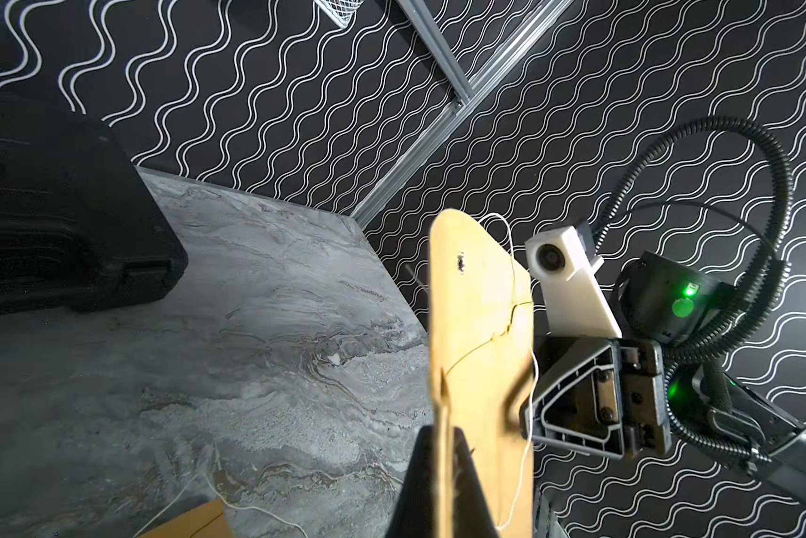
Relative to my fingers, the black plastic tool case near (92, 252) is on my left.
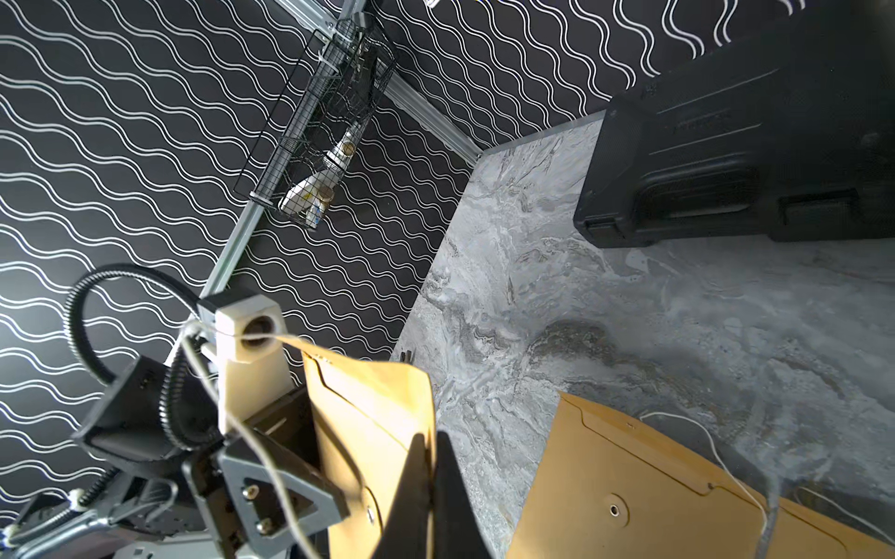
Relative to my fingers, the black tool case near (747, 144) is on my right.
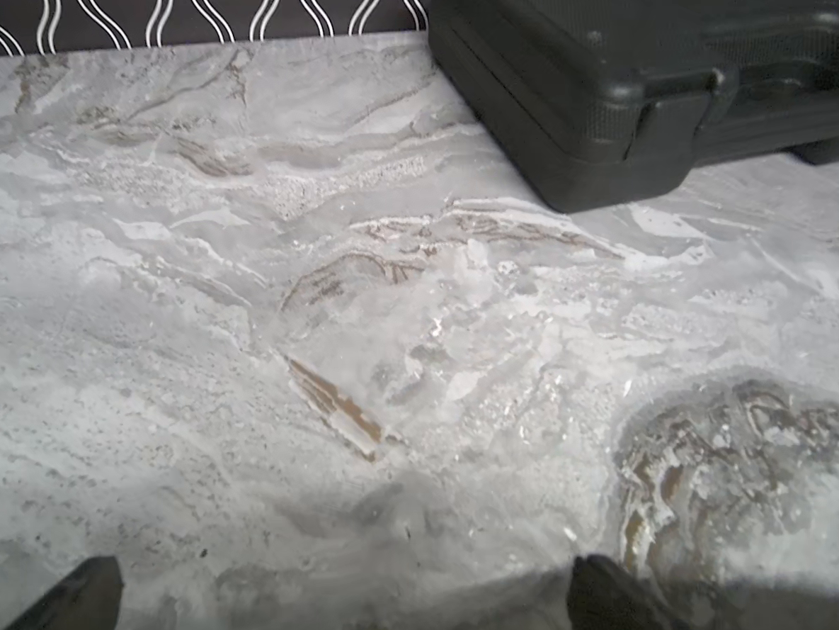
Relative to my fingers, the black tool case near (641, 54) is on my right.
